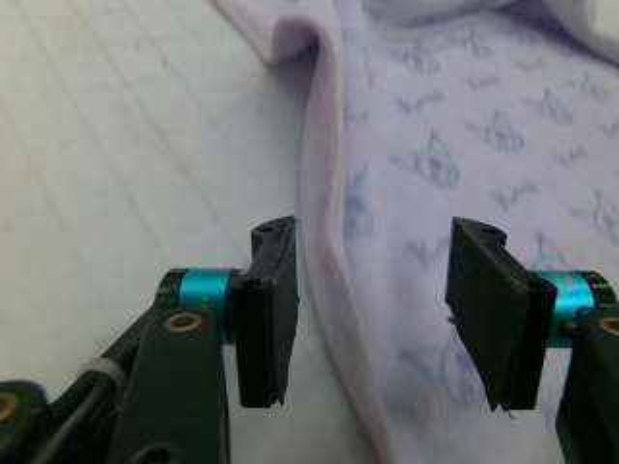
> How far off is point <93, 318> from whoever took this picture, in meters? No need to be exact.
0.11
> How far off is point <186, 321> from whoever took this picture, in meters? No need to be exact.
0.07
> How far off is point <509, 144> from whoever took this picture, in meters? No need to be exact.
0.20
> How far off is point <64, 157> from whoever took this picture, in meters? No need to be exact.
0.14
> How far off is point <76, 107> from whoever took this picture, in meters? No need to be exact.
0.15
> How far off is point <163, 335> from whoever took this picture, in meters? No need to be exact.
0.07
